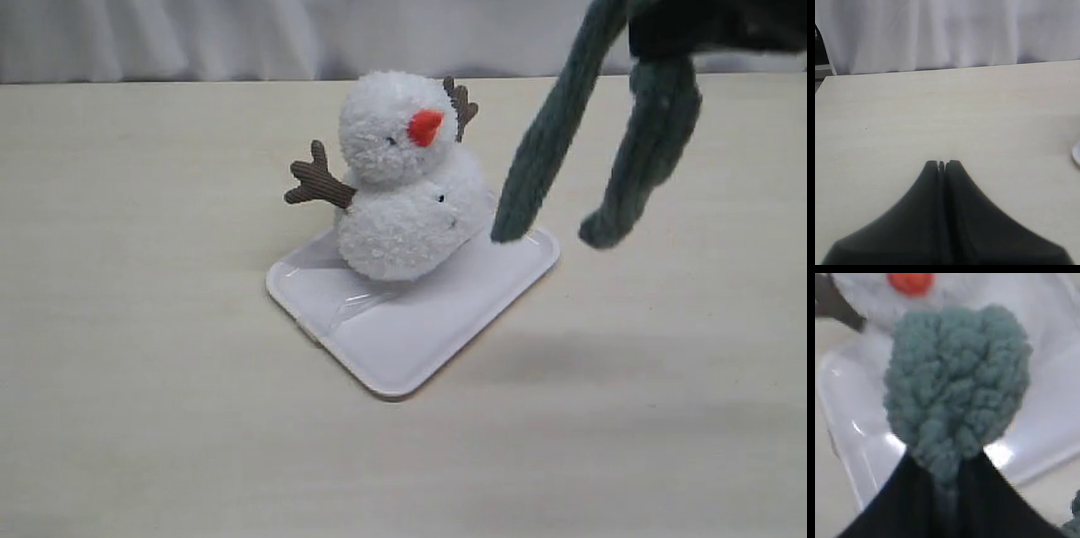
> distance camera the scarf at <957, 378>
4.2 inches
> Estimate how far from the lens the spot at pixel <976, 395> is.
4.2 inches
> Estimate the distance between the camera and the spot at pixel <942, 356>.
4.1 inches
